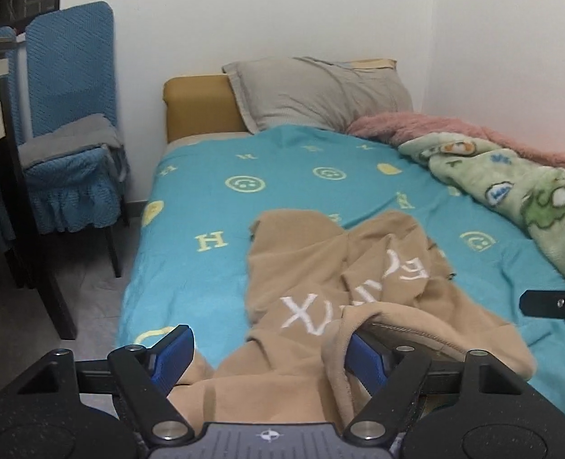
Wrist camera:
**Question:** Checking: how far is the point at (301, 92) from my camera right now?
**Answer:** 103.6cm

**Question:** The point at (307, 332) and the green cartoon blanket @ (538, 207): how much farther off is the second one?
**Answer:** 27.3cm

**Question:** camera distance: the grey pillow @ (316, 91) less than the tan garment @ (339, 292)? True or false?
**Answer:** False

